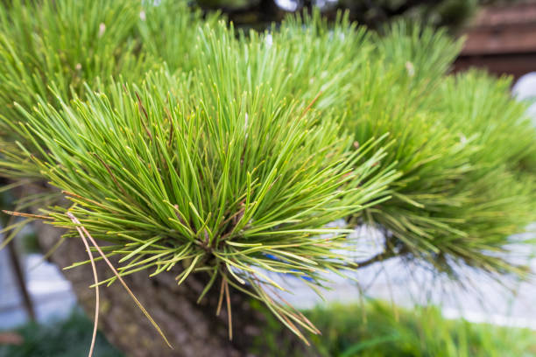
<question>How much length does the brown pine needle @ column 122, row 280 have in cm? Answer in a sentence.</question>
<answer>At its longest, the brown pine needle @ column 122, row 280 measures roughly 8 centimeters.</answer>
